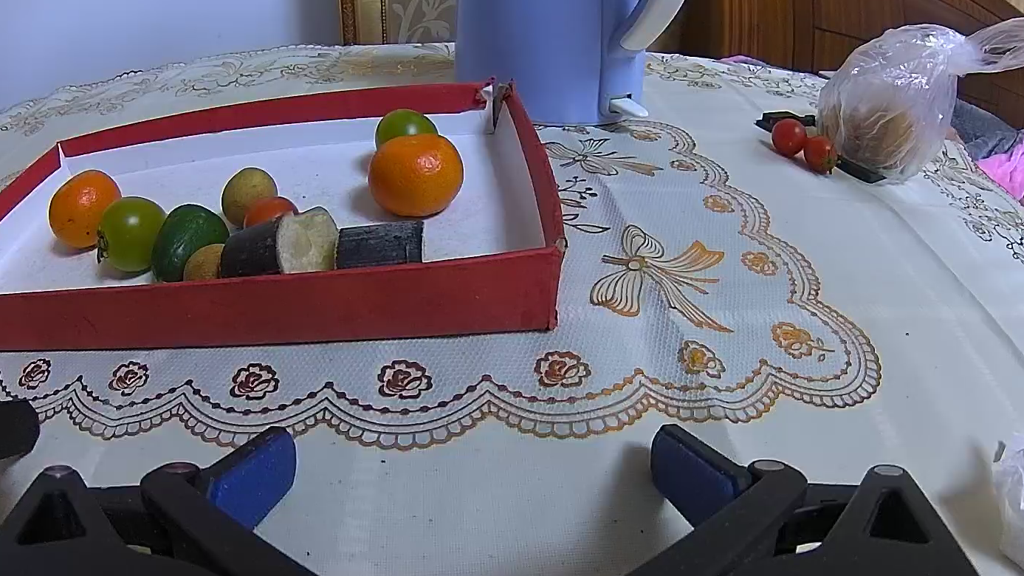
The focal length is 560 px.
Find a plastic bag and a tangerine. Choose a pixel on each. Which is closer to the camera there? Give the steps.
Plastic bag: at (884, 110), depth ≈ 27.7 cm
Tangerine: at (416, 173), depth ≈ 24.2 cm
Compare the depths: 24.2 < 27.7
Closer: tangerine
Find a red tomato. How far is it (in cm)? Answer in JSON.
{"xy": [785, 134], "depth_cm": 33.8}
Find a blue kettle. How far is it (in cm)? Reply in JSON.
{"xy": [560, 10], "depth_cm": 32.2}
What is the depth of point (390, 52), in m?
0.557
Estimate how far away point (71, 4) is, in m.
0.699
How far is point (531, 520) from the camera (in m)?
0.138
